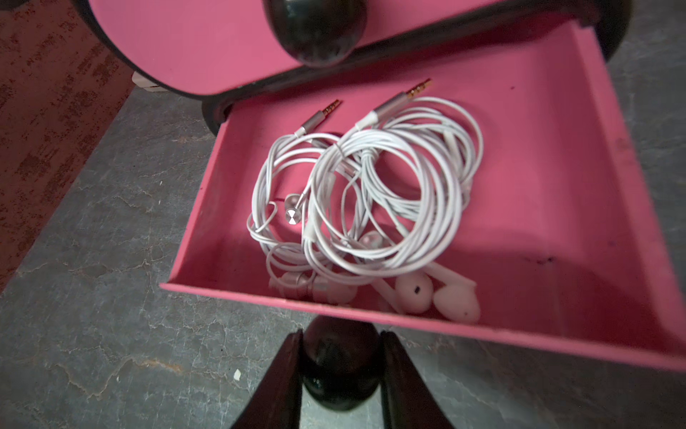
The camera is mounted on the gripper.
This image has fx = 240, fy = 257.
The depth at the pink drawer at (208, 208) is 15 centimetres.
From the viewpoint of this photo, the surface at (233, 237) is 16 centimetres away.
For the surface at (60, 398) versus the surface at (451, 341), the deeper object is the surface at (60, 398).
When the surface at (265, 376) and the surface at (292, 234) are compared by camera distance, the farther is the surface at (292, 234).
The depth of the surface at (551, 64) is 10 centimetres.
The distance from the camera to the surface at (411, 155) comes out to 11 centimetres.
